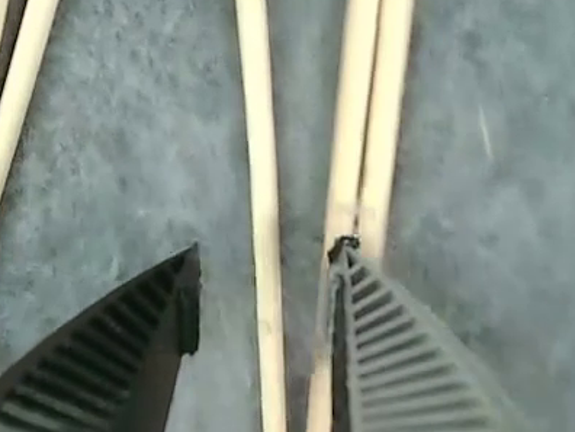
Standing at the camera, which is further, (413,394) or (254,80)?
(254,80)

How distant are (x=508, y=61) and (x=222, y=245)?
0.225 ft

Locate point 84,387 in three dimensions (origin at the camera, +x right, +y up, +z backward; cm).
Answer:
(-2.8, -2.4, -9.2)

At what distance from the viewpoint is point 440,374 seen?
0.314ft

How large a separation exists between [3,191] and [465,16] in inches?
3.98

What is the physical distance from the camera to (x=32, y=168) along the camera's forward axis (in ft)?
0.45

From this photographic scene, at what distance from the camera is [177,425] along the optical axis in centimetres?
16.8

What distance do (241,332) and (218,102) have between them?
56mm

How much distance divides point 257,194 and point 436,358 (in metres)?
0.05

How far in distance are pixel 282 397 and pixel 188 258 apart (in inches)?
1.94

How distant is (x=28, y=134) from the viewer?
0.13 meters

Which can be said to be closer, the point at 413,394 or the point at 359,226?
the point at 413,394

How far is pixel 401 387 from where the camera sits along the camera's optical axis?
0.307 feet

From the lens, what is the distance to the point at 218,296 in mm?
151

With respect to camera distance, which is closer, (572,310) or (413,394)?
(413,394)

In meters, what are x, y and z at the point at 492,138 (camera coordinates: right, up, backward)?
(0.041, 0.016, -0.137)

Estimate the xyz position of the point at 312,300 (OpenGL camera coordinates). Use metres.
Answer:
(0.006, -0.019, -0.152)

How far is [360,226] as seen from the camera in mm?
140

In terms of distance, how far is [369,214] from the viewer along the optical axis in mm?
139

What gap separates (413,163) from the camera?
0.14 metres
